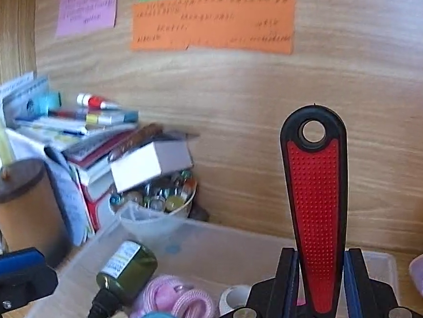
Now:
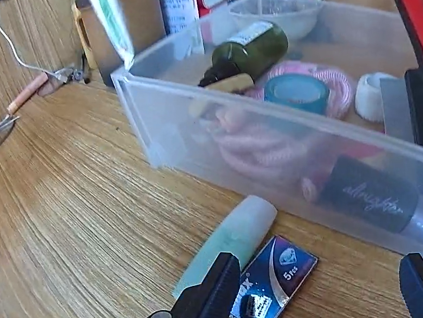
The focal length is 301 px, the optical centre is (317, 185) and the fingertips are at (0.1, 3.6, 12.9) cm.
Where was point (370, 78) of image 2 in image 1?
[229, 294]
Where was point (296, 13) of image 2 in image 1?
[165, 216]
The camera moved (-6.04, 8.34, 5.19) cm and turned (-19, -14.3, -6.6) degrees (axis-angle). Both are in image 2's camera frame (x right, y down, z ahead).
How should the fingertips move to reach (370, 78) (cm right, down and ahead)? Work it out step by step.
Match in image 1: (229, 294)
Lens distortion: too large to triangulate
Estimated depth: about 22.1 cm
Right of the camera: about 4.1 cm
Down from the camera: about -8.3 cm
Offset = (right, down, depth) - fingertips = (4.1, -8.3, 22.1) - (0.1, 3.6, 12.9) = (4.0, -11.9, 9.2) cm
Between the fingers? no
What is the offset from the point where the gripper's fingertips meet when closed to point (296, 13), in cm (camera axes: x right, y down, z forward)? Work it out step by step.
Match in image 1: (165, 216)
Lens distortion: too large to triangulate
Estimated depth: about 22.9 cm
Right of the camera: about -1.8 cm
Down from the camera: about -14.8 cm
Offset = (right, down, depth) - fingertips = (-1.8, -14.8, 22.9) - (0.1, 3.6, 12.9) = (-1.9, -18.4, 10.0) cm
Between the fingers? no
